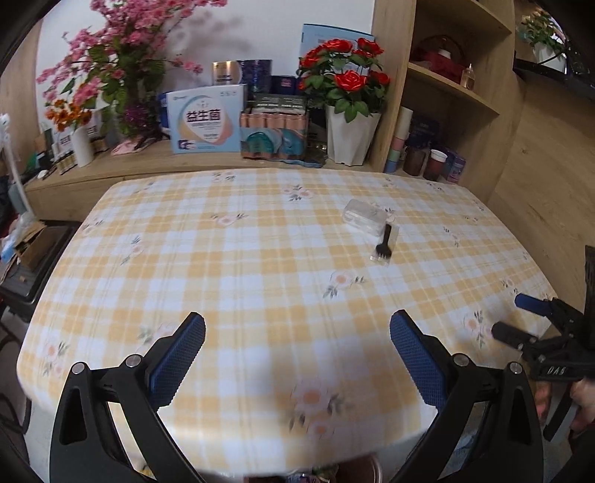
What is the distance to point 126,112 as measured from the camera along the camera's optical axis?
0.658 metres

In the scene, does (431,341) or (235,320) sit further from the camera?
(235,320)

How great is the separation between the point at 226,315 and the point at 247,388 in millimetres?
93

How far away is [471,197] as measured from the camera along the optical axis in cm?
62.8

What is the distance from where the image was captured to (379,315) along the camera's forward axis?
275 mm

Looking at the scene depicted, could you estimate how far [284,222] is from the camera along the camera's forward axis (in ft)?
1.298

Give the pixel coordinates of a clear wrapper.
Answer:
(383, 243)

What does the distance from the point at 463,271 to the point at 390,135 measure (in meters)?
0.443

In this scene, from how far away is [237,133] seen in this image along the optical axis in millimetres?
668

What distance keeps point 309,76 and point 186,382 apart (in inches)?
27.37

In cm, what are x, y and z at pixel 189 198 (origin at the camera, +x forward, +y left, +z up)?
(43.2, 22.1, 10.1)

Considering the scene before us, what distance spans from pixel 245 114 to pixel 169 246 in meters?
0.452

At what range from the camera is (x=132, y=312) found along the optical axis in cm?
23.4

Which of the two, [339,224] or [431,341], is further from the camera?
[339,224]

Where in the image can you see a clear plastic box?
(363,215)

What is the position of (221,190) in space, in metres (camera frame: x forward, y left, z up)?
(0.462, 0.160, 0.121)

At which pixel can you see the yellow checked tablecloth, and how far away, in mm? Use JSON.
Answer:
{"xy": [238, 260], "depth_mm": 323}

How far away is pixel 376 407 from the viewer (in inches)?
7.34

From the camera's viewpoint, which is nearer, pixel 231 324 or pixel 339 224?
pixel 231 324

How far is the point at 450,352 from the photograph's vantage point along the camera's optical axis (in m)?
0.231
